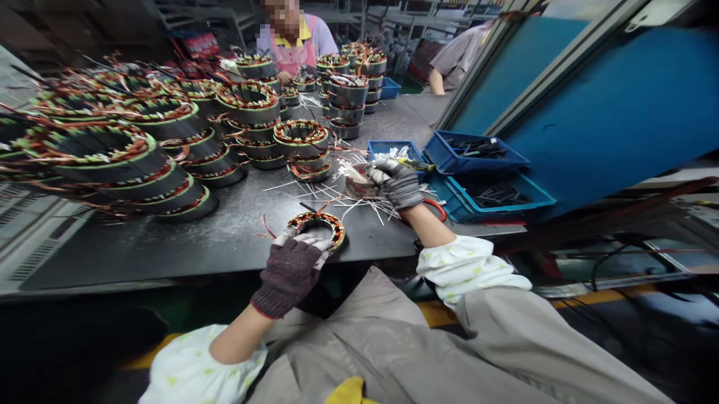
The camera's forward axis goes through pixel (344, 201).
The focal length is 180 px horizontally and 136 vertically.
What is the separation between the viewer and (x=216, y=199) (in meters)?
0.447

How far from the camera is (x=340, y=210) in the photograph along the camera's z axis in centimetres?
44.9

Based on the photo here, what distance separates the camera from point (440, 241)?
1.024 feet

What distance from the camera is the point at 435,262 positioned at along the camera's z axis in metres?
0.301

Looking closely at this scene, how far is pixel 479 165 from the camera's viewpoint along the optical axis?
0.392 meters

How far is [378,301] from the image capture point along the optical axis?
1.509 ft

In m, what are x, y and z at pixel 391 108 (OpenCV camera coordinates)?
(0.230, -0.598, 0.863)

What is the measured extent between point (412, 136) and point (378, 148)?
8.15 inches

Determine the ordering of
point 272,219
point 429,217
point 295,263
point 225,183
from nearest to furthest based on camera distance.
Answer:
point 295,263
point 429,217
point 272,219
point 225,183

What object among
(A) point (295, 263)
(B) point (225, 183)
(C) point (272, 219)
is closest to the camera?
(A) point (295, 263)

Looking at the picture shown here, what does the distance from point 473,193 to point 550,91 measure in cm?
30.8

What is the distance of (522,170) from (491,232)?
21.6cm

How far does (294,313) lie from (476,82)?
995 mm

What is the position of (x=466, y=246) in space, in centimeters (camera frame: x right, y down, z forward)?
(19.9, 9.6, 29.1)

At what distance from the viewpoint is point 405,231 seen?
0.410 m

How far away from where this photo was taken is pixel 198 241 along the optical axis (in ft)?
1.227

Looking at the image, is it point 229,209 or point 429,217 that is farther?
point 229,209

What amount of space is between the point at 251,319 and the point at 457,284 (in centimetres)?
30.8

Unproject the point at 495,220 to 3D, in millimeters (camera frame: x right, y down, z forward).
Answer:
(382, 60, 450)

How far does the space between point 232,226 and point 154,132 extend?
263 mm

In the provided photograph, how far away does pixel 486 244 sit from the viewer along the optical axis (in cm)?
29.6
